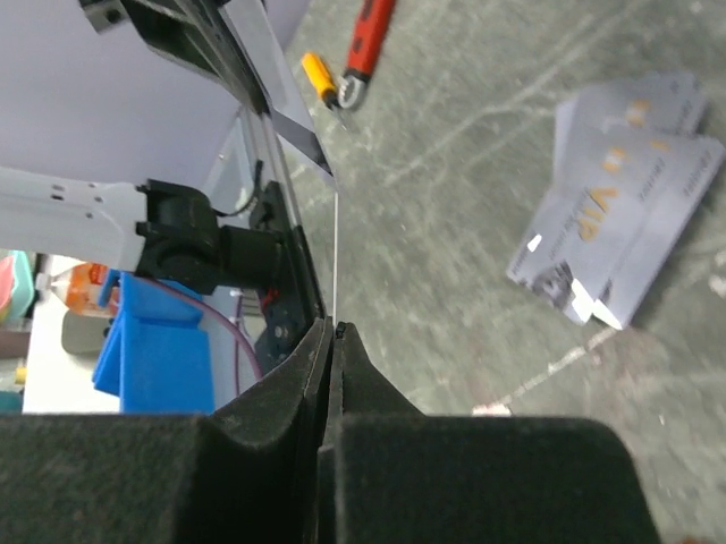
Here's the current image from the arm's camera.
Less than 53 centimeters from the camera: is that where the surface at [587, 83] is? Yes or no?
Yes.
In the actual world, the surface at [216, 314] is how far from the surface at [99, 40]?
37.4 centimeters.
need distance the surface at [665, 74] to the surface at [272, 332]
38.4 centimeters.
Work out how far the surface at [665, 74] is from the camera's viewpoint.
22.4 centimeters.
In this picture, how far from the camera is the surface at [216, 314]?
46.7 centimeters.
